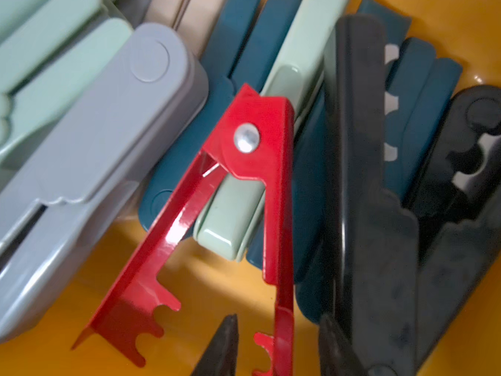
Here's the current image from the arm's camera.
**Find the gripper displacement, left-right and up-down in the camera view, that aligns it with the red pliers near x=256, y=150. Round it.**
0 inches to the left; 2 inches up

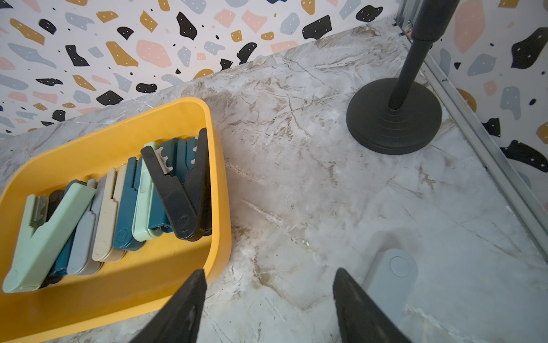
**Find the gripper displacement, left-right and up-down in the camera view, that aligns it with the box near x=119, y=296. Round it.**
8 inches to the left; 7 inches down

